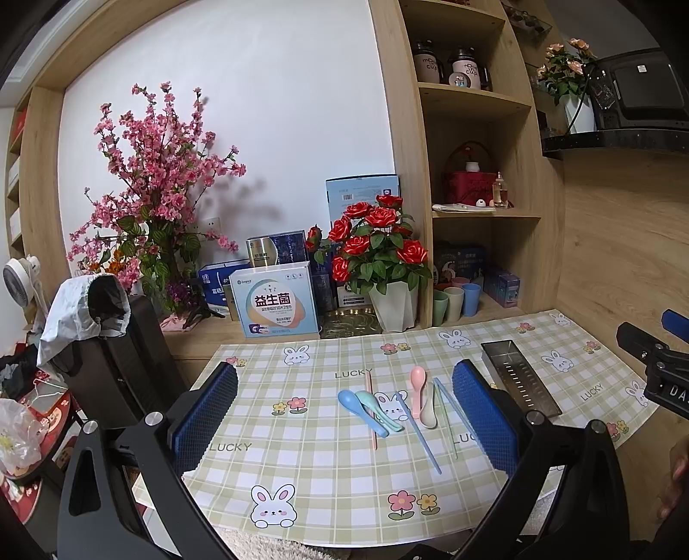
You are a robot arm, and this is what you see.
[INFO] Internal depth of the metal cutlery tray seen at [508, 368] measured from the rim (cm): 3.2 cm
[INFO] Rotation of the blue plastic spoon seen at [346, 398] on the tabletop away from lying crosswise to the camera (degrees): 54 deg
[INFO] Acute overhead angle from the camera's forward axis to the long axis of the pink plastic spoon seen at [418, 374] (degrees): 11 deg
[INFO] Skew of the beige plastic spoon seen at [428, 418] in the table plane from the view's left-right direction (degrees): 79 deg
